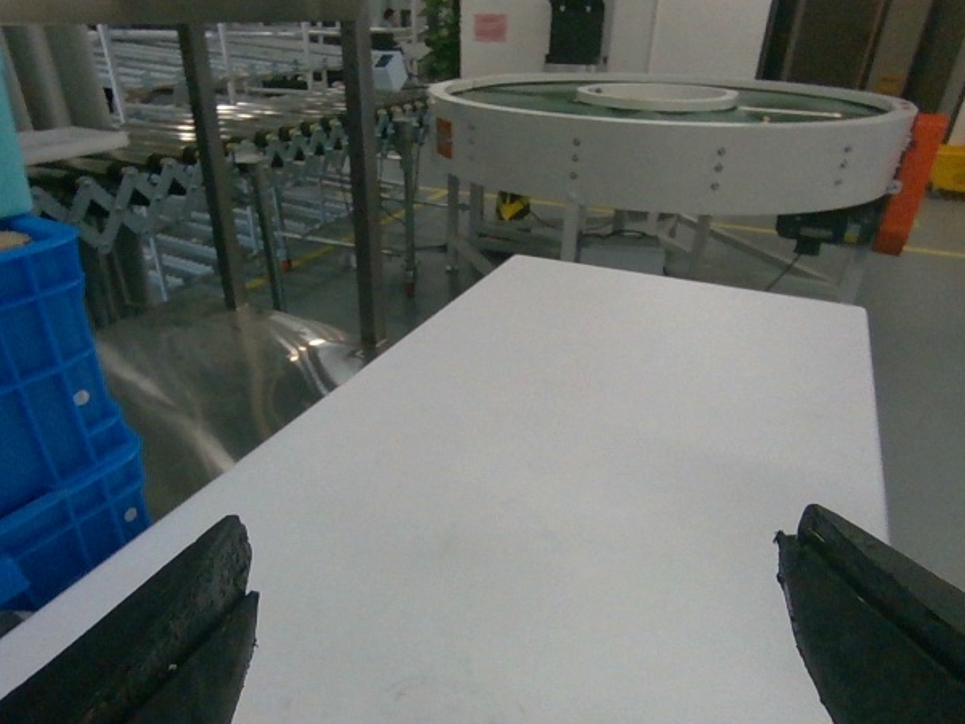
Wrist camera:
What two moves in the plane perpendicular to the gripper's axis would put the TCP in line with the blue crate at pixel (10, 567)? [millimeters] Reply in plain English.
The sideways and vertical offset from the gripper's axis to the blue crate at pixel (10, 567) is 293 millimeters left and 230 millimeters down.
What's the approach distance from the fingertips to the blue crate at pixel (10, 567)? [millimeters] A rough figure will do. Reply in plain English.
Only counting the approach direction, the blue crate at pixel (10, 567) is forward of the fingertip plane by 220 millimeters.
